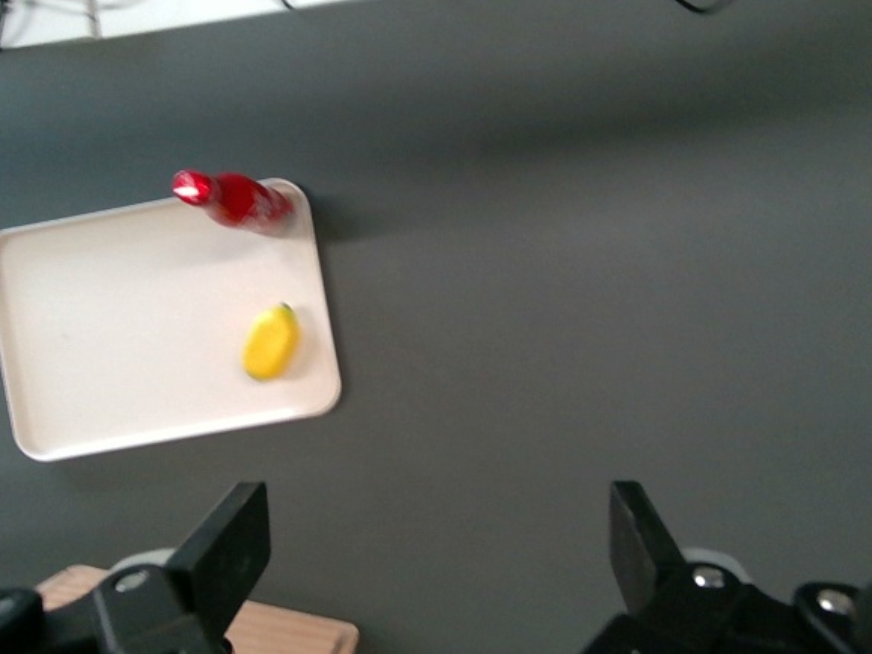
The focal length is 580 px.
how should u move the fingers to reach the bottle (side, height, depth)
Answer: left 19.8 cm, up 8.7 cm and forward 37.7 cm
